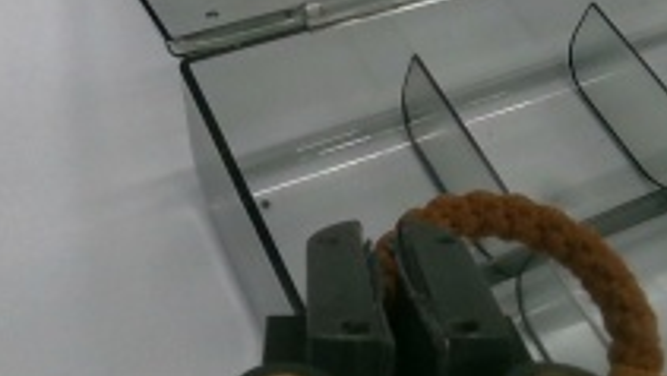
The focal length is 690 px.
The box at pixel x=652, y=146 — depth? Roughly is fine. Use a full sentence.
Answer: Relative to the camera, the box at pixel x=652, y=146 sits at a depth of 19 cm.
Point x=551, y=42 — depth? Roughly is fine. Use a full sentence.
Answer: Relative to the camera, point x=551, y=42 sits at a depth of 21 cm.
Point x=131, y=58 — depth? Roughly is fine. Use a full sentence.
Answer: Relative to the camera, point x=131, y=58 sits at a depth of 20 cm.
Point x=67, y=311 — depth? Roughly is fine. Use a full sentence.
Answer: Relative to the camera, point x=67, y=311 sits at a depth of 16 cm.
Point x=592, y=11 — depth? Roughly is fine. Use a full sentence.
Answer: Relative to the camera, point x=592, y=11 sits at a depth of 20 cm.
